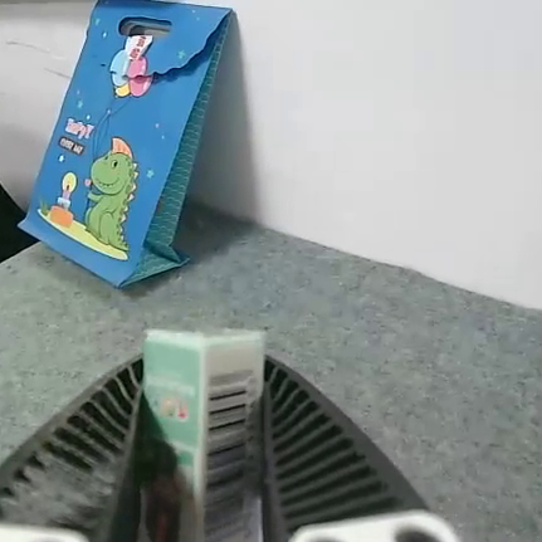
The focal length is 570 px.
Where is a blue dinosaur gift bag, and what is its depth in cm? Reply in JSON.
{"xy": [131, 137], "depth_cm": 57.7}
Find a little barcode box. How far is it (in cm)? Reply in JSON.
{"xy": [203, 433], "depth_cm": 10.1}
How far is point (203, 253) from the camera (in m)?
0.595
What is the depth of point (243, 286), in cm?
53.0
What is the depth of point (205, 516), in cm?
10.3
